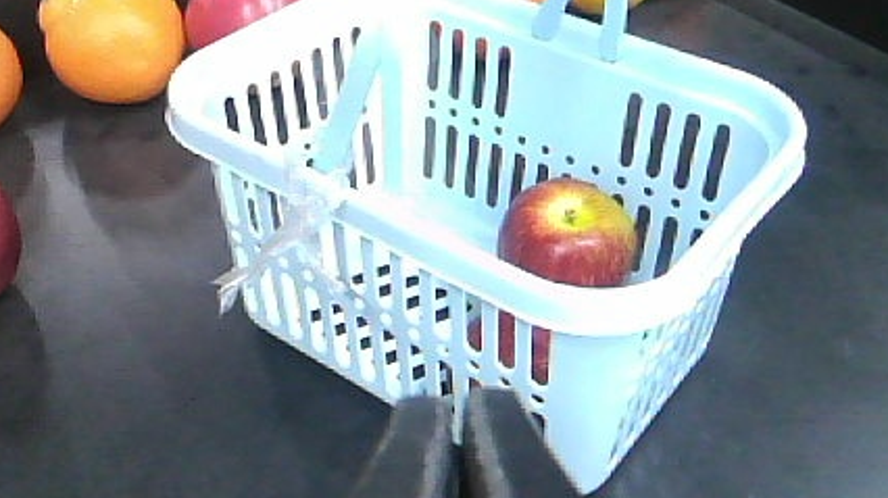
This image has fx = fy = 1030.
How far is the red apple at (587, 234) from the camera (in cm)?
54.2
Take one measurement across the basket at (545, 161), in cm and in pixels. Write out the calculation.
True span ≈ 25.1 cm
Opposite edges: (293, 344), (692, 56)
Apparent span = √((692 - 293)² + (344 - 56)²) = 492 px
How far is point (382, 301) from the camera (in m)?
0.475
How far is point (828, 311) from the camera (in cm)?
59.5
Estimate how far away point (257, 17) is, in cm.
72.2
